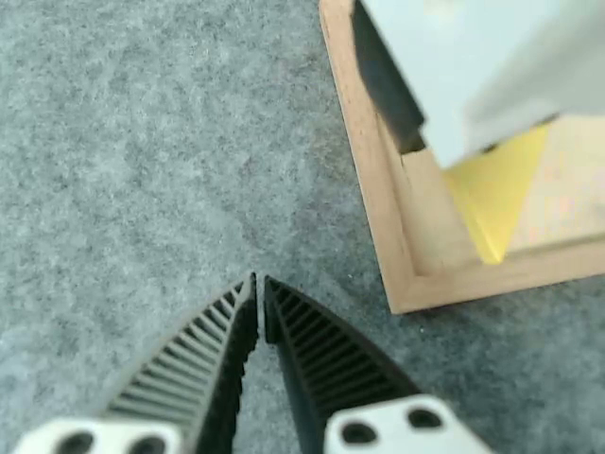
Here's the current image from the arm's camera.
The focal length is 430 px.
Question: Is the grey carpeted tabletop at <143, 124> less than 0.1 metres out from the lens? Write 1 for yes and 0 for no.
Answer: 0

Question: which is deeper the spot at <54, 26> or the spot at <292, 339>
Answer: The spot at <54, 26>

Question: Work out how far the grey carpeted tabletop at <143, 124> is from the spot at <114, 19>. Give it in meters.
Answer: About 0.048 metres

